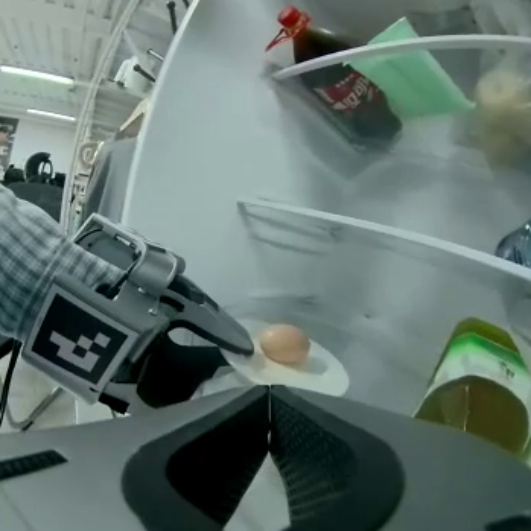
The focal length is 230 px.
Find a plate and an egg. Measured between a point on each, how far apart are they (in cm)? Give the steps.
Plate: pixel (318, 372), depth ≈ 24.0 cm
Egg: pixel (283, 346), depth ≈ 23.3 cm
Gap in the image plane ≈ 5.1 cm
Depth gap = 24.0 - 23.3 = 0.7 cm
Straight-line distance = √(gap in the image plane² + depth gap²) = √(5.1² + 0.7²) = 5.1 cm
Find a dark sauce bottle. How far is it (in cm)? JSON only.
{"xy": [338, 85], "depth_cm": 26.6}
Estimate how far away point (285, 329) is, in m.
0.24
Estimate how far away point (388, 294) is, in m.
0.43
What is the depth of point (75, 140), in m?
0.64
